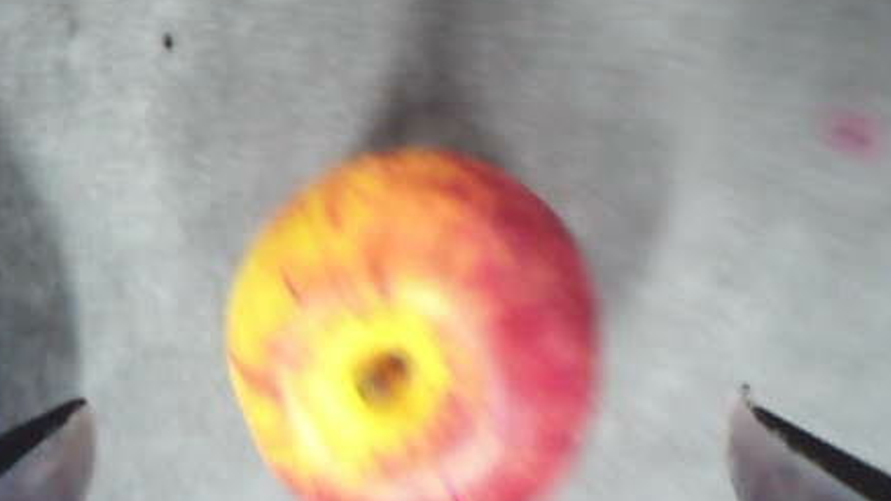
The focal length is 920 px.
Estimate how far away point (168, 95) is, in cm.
22.8
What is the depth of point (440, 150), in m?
0.220
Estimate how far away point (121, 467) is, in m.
0.242
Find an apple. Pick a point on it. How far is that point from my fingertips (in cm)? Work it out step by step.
Where the fingertips would meet: pixel (422, 424), depth ≈ 13.4 cm
Apple: pixel (413, 320), depth ≈ 15.9 cm
Ahead = object depth − fingertip depth = 15.9 − 13.4 = 2.5 cm
Right of the fingertips ≈ -0.1 cm
Down from the fingertips ≈ -1.3 cm
Straight-line distance = √(ahead² + right² + down²) = √(2.5² + (-0.1)² + (-1.3)²) = 2.8 cm
